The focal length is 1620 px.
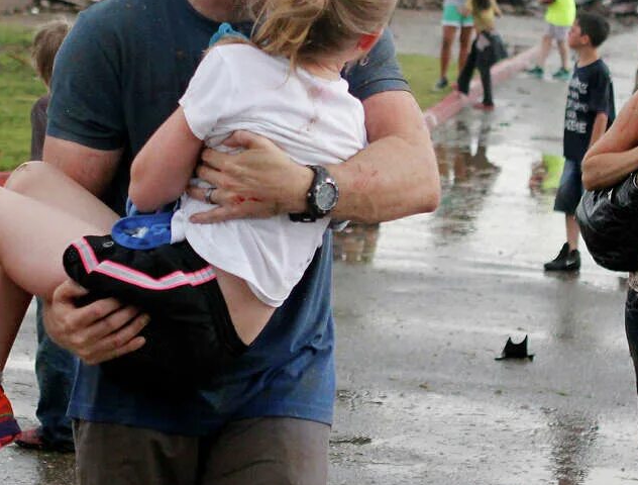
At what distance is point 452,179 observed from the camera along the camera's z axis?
14.3 m

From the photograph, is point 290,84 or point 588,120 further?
point 588,120

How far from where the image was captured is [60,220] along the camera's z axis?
3294mm

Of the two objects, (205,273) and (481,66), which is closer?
(205,273)

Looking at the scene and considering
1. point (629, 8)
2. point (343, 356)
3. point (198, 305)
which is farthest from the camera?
point (629, 8)

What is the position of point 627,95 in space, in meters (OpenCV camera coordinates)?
(4.28, -2.04, 22.33)

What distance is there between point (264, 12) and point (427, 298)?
22.0 feet

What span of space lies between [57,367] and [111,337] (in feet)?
11.2

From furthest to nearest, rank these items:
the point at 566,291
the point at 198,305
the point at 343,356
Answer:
1. the point at 566,291
2. the point at 343,356
3. the point at 198,305

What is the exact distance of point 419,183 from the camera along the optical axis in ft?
11.0

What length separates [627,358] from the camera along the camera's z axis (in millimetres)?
8628

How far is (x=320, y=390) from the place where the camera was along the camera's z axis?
11.0 ft

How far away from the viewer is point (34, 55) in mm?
6434

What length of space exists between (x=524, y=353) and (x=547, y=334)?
62cm

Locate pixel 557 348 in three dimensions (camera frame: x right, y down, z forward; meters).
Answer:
(1.30, 0.57, 8.78)

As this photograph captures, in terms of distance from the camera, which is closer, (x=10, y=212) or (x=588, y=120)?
(x=10, y=212)

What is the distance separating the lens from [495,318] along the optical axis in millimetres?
9392

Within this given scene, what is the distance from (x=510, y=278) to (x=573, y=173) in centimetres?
82

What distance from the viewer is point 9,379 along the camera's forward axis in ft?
25.2

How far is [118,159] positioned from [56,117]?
0.16 metres

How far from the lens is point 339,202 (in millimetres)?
3224

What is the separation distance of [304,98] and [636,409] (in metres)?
4.87

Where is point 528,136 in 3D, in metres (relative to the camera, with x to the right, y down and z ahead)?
(2.26, -1.14, 17.38)
